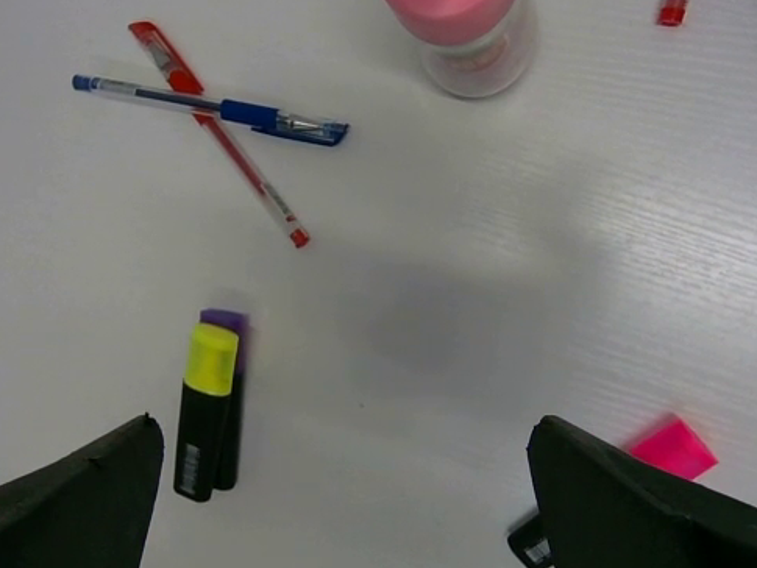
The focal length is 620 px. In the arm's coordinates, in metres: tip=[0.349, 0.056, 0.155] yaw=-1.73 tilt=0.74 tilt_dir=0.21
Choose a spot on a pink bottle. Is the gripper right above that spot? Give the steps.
Pink bottle: at (467, 8)
Spot straight below the gripper: (456, 327)
Gap right in the image ≈ 0.020 m
Gap up in the image ≈ 0.108 m
Image right, in the arm's axes = (cos(yaw), sin(yaw)) = (cos(-1.73), sin(-1.73)) = (-0.159, -0.987)
Image up, in the arm's axes = (-sin(yaw), cos(yaw)) = (0.987, -0.159)
Move = gap right * image right + gap up * image up = 0.020 * (-0.159, -0.987) + 0.108 * (0.987, -0.159) = (0.103, -0.037) m
New position = tip + move = (0.349, 0.056) + (0.103, -0.037) = (0.452, 0.019) m
Length of the move = sqrt(0.103^2 + (-0.037)^2) = 0.109 m
Lined up (within 0.02 m)? 0.109 >= 0.02, so no
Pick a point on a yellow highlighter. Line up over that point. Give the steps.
Yellow highlighter: at (208, 383)
Spot straight below the gripper: (456, 327)
Gap right in the image ≈ -0.124 m
Gap up in the image ≈ -0.030 m
Image right, in the arm's axes = (cos(yaw), sin(yaw)) = (cos(-1.73), sin(-1.73)) = (-0.159, -0.987)
Image up, in the arm's axes = (-sin(yaw), cos(yaw)) = (0.987, -0.159)
Move = gap right * image right + gap up * image up = -0.124 * (-0.159, -0.987) + (-0.030) * (0.987, -0.159) = (-0.010, 0.127) m
New position = tip + move = (0.349, 0.056) + (-0.010, 0.127) = (0.339, 0.183) m
Length of the move = sqrt((-0.010)^2 + 0.127^2) = 0.127 m
Lined up before moving (within 0.02 m)? 0.127 >= 0.02, so no
